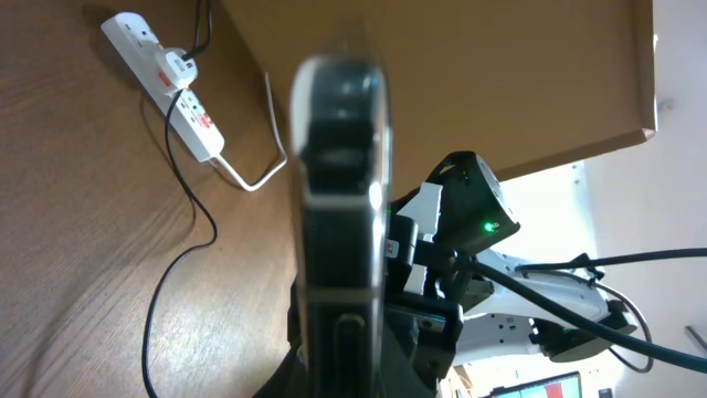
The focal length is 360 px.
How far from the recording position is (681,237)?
273.0 cm

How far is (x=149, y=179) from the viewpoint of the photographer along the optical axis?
1.407 ft

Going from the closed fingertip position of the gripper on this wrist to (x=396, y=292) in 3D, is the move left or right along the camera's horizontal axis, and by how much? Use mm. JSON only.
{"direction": "right", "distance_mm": 26}

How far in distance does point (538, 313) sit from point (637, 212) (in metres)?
3.072

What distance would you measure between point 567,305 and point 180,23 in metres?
0.700

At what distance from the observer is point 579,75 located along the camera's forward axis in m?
0.769

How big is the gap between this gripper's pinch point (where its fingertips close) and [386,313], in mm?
114

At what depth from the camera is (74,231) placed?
326mm

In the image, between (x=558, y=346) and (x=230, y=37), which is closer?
(x=558, y=346)

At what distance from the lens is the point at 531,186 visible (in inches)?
111.30

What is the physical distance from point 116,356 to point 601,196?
10.573 ft

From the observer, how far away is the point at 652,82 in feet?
2.448

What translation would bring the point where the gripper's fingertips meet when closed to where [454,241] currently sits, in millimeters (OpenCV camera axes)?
(72, -4, 159)

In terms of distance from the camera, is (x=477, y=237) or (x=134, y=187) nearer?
(x=477, y=237)

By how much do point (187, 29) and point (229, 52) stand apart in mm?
126

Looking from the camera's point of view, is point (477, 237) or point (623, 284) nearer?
point (477, 237)

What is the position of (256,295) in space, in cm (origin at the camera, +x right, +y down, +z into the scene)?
(-14.8, 14.6, 54.7)

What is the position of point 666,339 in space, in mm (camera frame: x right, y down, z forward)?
(2785, 1247, 3162)

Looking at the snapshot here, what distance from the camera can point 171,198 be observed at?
453 millimetres

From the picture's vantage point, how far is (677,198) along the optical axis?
2594 millimetres

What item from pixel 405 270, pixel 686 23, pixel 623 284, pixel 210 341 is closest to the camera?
pixel 405 270

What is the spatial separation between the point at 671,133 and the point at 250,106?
114.29 inches

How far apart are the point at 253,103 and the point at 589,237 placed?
312.2 cm

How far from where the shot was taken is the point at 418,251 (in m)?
0.172

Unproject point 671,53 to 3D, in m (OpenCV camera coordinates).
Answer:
(1.949, -0.898, 2.183)

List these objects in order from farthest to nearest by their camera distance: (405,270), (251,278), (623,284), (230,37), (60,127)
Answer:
(623,284) > (230,37) > (251,278) > (60,127) > (405,270)

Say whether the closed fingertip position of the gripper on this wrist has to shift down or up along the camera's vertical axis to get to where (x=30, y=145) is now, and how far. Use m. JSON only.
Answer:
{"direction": "up", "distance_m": 0.082}
